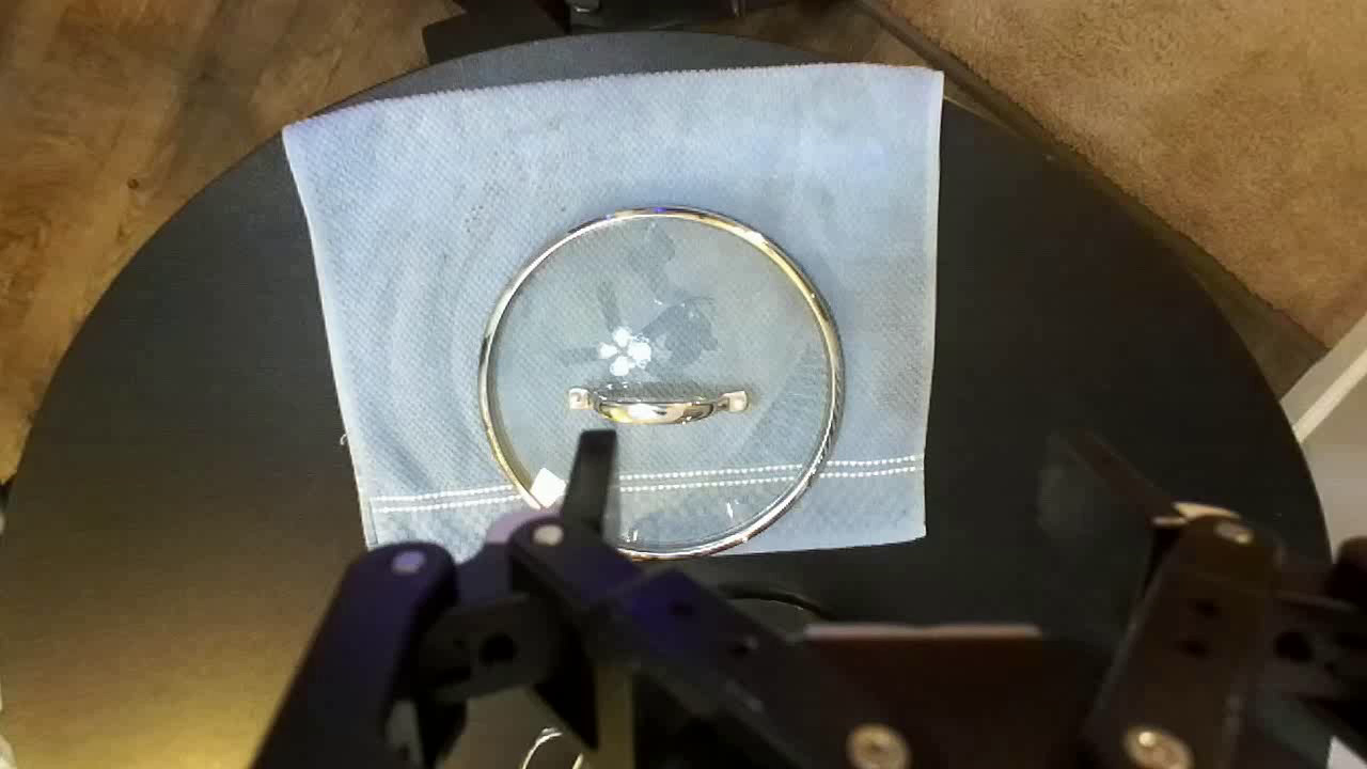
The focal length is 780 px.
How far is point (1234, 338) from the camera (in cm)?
53.6
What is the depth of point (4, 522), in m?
0.607
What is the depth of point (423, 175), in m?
0.530
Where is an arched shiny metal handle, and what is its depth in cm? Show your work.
Position in the image: (624, 409)
Endpoints: (568, 405), (744, 409)
Span in pixels = √((744 - 568)² + (409 - 405)²) = 176 px
True span ≈ 12.5 cm
Distance from the camera = focal length × true span / span in pixels = 780 × 12.5 / 176 = 55.4 cm
